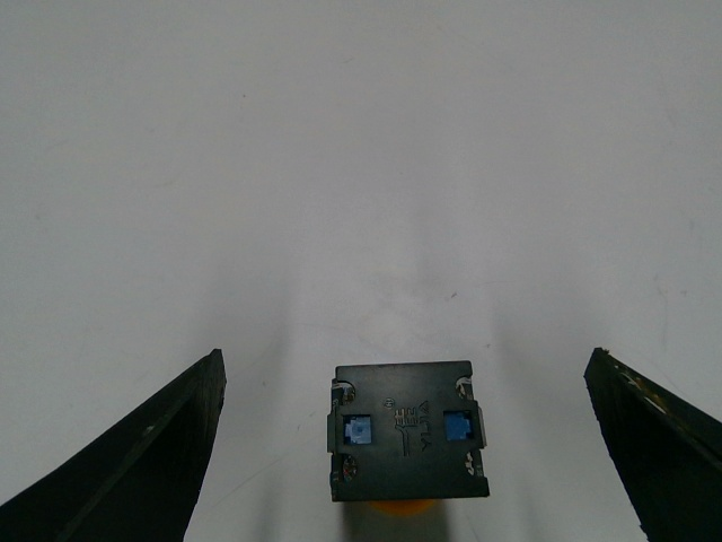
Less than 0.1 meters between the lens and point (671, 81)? no
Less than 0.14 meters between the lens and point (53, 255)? no
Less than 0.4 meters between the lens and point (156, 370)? yes
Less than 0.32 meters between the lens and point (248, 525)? yes
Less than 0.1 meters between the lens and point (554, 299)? no
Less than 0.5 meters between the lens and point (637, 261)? yes
